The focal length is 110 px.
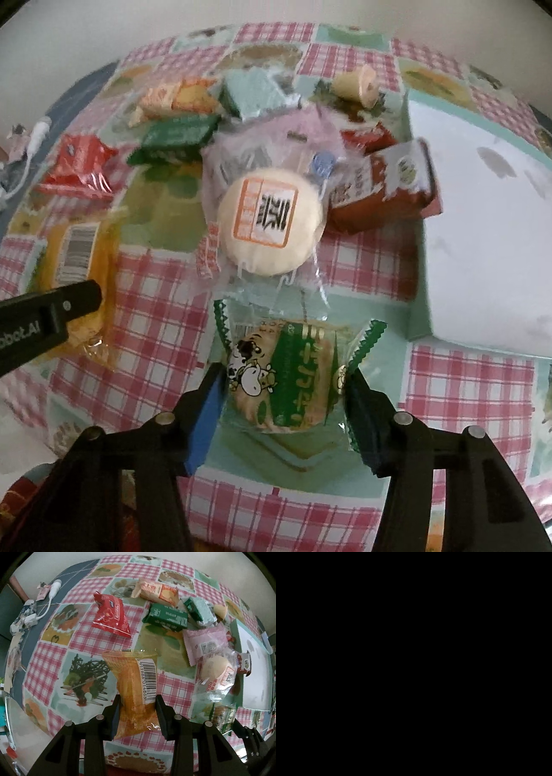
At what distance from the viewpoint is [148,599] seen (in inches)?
7.46

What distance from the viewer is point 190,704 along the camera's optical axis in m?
0.16

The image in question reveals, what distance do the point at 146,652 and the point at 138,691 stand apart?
2.31 inches

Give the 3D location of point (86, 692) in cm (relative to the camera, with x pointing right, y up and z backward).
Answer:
(-8.3, -3.7, -15.7)

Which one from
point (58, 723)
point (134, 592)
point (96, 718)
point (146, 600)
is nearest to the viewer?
point (96, 718)

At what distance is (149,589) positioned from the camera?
164 millimetres

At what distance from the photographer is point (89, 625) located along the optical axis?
184 millimetres

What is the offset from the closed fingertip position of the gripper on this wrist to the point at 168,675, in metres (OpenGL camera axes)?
(0.051, 0.027, -0.036)

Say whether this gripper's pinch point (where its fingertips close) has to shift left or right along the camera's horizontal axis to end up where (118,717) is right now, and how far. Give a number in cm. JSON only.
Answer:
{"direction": "left", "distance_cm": 1.8}

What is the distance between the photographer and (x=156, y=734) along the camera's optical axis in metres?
0.14

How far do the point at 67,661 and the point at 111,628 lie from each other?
0.352 ft

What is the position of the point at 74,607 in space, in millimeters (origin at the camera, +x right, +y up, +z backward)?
(-158, 159, -197)

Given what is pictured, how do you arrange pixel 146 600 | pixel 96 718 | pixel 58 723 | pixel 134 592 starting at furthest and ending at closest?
pixel 146 600 > pixel 134 592 > pixel 58 723 > pixel 96 718

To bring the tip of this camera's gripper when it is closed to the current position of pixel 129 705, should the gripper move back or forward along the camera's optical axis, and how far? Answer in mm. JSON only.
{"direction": "back", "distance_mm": 30}

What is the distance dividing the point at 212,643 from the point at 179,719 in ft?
0.47

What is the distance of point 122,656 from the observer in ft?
0.39

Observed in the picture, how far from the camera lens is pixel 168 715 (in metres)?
0.08

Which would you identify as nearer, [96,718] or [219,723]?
[96,718]

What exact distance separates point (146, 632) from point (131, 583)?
171mm

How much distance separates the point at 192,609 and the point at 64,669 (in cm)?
26.6

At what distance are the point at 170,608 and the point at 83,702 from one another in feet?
0.74

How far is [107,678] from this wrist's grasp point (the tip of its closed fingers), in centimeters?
6.2

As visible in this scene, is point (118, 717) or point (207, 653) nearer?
point (118, 717)

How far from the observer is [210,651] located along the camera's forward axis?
0.468 feet

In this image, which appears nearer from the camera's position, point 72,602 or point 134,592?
point 134,592

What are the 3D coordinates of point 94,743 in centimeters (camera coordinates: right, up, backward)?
(-2.6, -4.4, -4.9)

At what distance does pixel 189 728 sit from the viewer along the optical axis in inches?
2.36
